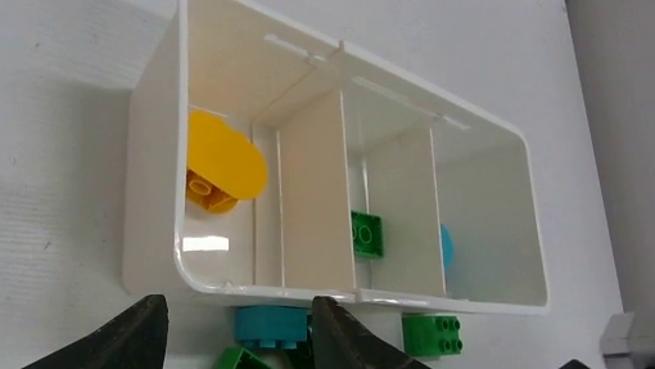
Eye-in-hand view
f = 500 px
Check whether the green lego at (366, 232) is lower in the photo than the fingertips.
no
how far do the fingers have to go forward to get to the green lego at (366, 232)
about 16 centimeters
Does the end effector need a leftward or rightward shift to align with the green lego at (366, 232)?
right
